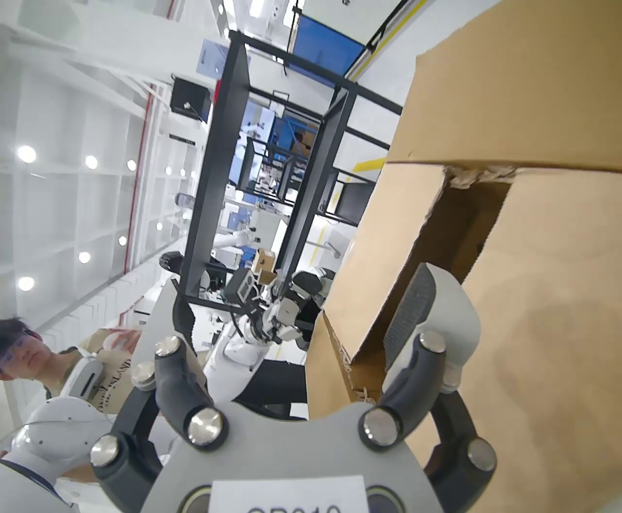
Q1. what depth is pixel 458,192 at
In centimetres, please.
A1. Somewhere near 28.4cm.

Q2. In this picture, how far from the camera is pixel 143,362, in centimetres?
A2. Roughly 7.8cm.

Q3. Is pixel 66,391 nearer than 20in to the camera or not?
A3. no

